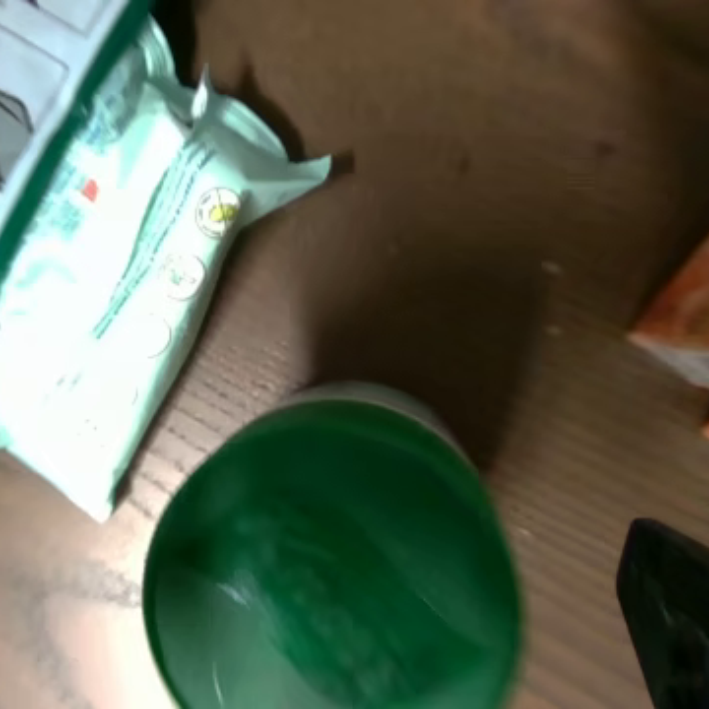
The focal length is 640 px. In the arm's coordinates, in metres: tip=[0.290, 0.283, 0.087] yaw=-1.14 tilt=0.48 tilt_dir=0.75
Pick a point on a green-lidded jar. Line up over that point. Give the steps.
Green-lidded jar: pixel (331, 581)
Where the gripper would land: (294, 562)
Offset right in the image ~ 0.006 m
Offset up in the image ~ -0.003 m
Image right, in the arm's axes = (cos(yaw), sin(yaw)) = (cos(-1.14), sin(-1.14)) = (0.418, -0.909)
Image up, in the arm's axes = (-sin(yaw), cos(yaw)) = (0.909, 0.418)
Move = offset right * image right + offset up * image up = 0.006 * (0.418, -0.909) + (-0.003) * (0.909, 0.418) = (0.000, -0.007) m
Target = tip + move = (0.290, 0.283) + (0.000, -0.007) = (0.290, 0.276) m
Length of the move = sqrt(0.000**2 + (-0.007)**2) = 0.007 m
Lined up to begin with (within 0.02 m)? 0.007 < 0.02, so yes
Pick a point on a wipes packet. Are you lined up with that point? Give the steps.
Wipes packet: pixel (178, 170)
Where the gripper would land: (294, 562)
Offset right in the image ~ -0.038 m
Offset up in the image ~ 0.082 m
Image right, in the arm's axes = (cos(yaw), sin(yaw)) = (cos(-1.14), sin(-1.14)) = (0.418, -0.909)
Image up, in the arm's axes = (-sin(yaw), cos(yaw)) = (0.909, 0.418)
Move = offset right * image right + offset up * image up = -0.038 * (0.418, -0.909) + 0.082 * (0.909, 0.418) = (0.059, 0.069) m
Target = tip + move = (0.290, 0.283) + (0.059, 0.069) = (0.349, 0.352) m
Length of the move = sqrt(0.059**2 + 0.069**2) = 0.091 m
Lined up (within 0.02 m)? 0.091 >= 0.02, so no
